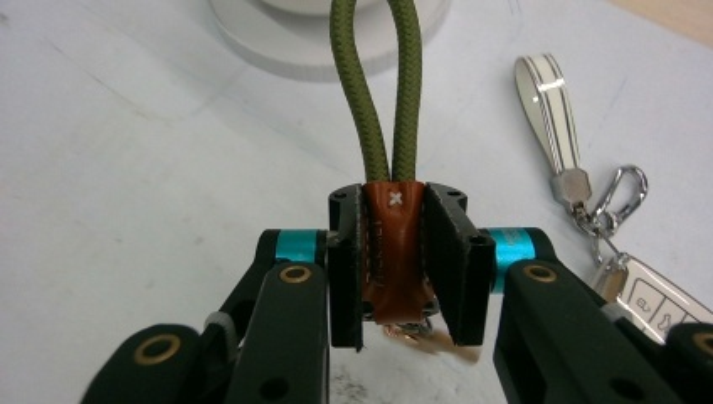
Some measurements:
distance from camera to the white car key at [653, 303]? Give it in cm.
17.6 cm
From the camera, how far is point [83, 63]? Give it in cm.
23.5 cm
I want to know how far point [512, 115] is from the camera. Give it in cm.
21.5 cm
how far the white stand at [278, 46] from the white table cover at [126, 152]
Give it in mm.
109 mm
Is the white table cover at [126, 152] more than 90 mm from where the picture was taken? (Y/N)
Y
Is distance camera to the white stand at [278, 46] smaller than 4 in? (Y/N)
N
